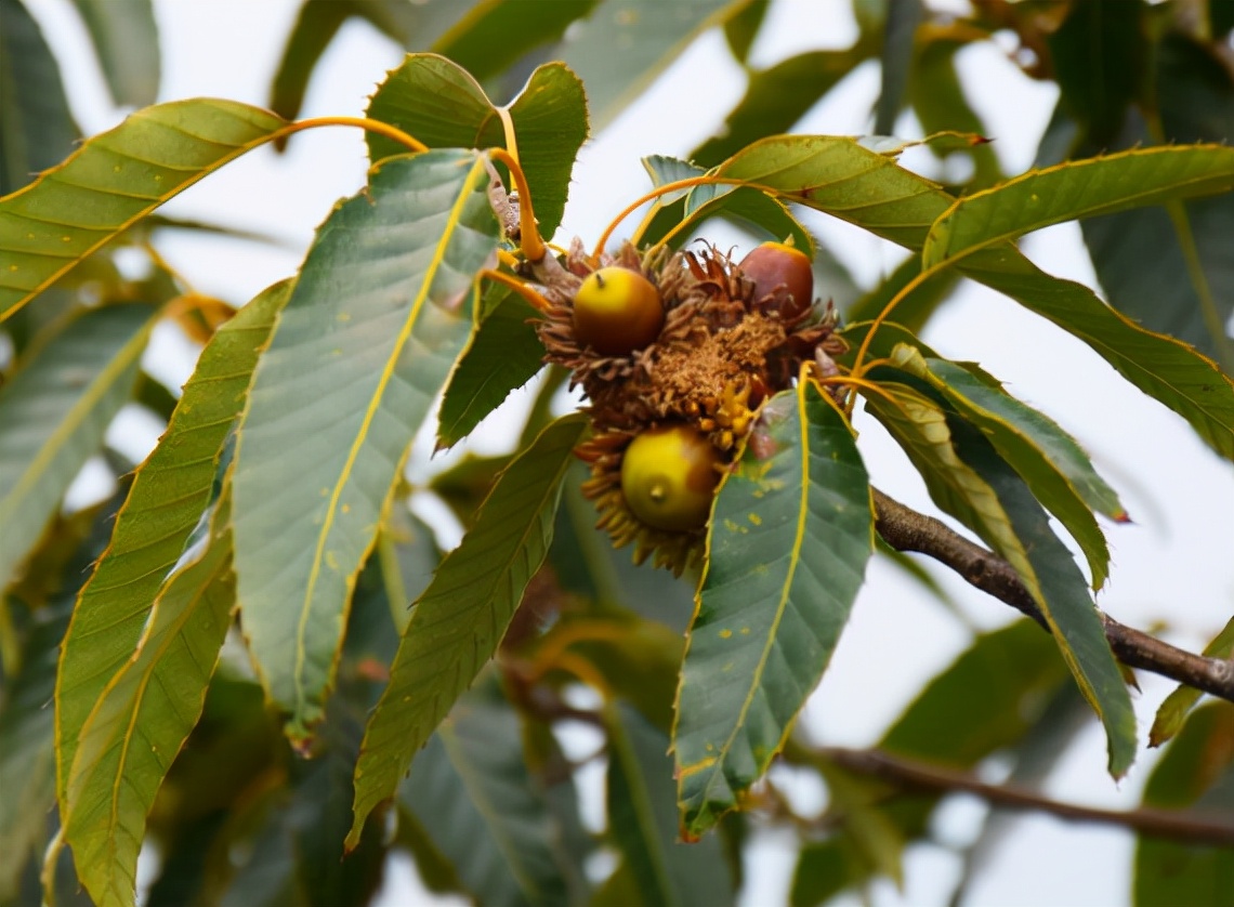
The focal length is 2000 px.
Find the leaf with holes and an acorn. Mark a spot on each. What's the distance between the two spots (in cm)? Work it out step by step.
Leaf with holes: at (769, 600), depth ≈ 35.4 cm
Acorn: at (670, 477), depth ≈ 37.8 cm
Gap across the image ≈ 2.7 cm
Depth gap = 37.8 - 35.4 = 2.4 cm
Straight-line distance = sqrt(gap across the image^2 + depth gap^2) = sqrt(2.7^2 + 2.4^2) = 3.6 cm
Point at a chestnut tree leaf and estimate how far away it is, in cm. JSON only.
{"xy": [346, 407], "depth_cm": 33.4}
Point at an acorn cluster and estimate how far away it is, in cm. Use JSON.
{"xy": [679, 377], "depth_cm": 38.6}
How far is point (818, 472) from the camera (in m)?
0.365
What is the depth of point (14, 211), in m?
0.387
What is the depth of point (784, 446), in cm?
36.9
